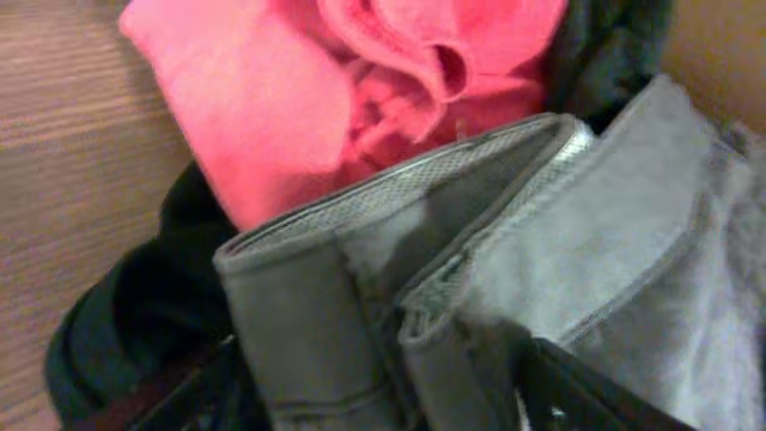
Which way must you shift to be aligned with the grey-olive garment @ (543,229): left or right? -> Hmm, right.
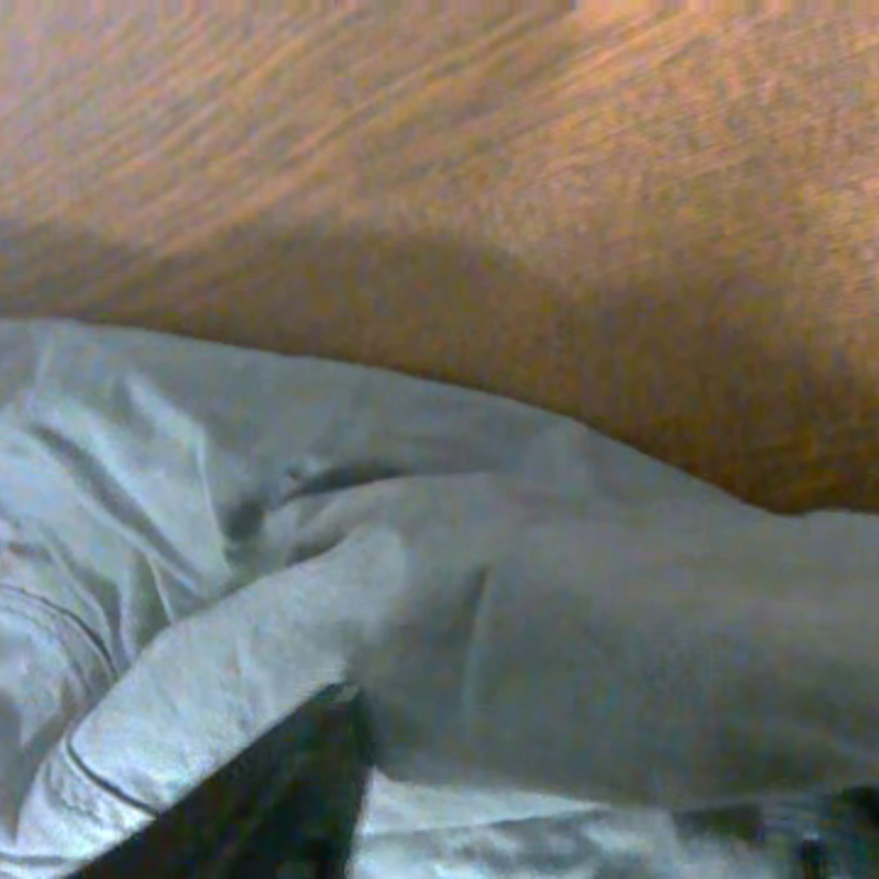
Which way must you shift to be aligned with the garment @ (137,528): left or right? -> Hmm, left.
